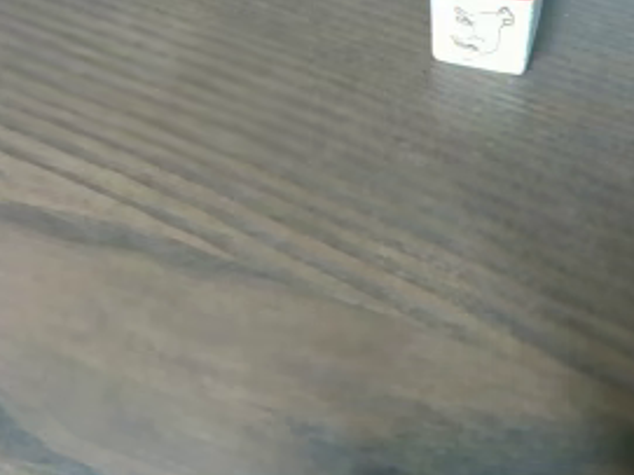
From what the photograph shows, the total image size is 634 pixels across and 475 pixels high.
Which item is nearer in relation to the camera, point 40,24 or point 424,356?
point 424,356

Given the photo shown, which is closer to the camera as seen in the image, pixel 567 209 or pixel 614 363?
pixel 614 363

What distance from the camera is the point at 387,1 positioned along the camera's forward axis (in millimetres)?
259

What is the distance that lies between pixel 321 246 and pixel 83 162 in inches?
3.06

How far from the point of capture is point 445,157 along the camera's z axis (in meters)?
0.224

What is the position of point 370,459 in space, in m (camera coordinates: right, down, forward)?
(0.013, 0.054, 0.183)

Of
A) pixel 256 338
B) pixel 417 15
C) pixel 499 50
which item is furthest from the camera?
pixel 417 15

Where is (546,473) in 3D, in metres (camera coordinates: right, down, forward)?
(0.055, 0.057, 0.174)

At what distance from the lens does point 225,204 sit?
0.227m

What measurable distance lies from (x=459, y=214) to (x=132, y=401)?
0.099 meters

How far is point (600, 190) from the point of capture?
0.691 ft

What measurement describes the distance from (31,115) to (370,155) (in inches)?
4.13

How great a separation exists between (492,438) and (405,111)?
105 mm

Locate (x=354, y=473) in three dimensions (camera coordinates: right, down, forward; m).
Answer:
(0.009, 0.057, 0.182)

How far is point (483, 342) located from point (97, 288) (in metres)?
0.105

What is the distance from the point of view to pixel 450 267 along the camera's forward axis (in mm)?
206

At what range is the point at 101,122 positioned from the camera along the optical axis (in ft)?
0.814

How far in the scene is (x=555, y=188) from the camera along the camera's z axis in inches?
8.40

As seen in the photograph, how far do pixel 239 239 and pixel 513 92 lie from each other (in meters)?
0.095

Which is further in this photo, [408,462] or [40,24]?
[40,24]

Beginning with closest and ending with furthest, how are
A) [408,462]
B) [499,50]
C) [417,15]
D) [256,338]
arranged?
1. [408,462]
2. [256,338]
3. [499,50]
4. [417,15]

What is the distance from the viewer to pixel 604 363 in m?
0.185

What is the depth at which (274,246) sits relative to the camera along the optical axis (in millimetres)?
217
